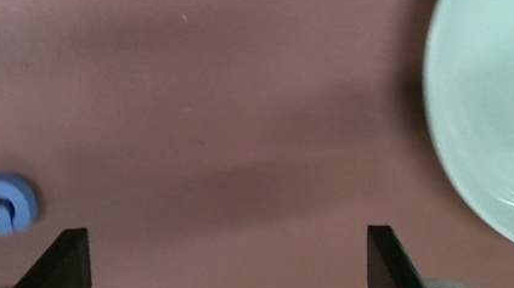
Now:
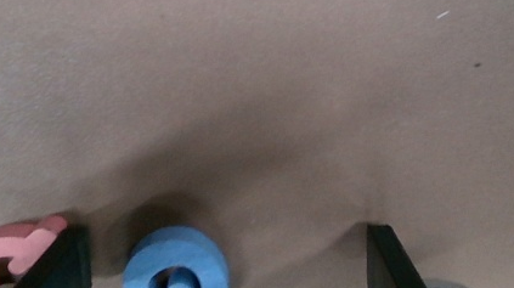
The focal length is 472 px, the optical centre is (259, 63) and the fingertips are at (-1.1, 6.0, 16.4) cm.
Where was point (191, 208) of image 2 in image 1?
[25, 166]
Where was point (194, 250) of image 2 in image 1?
[16, 192]
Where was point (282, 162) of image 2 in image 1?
[83, 156]
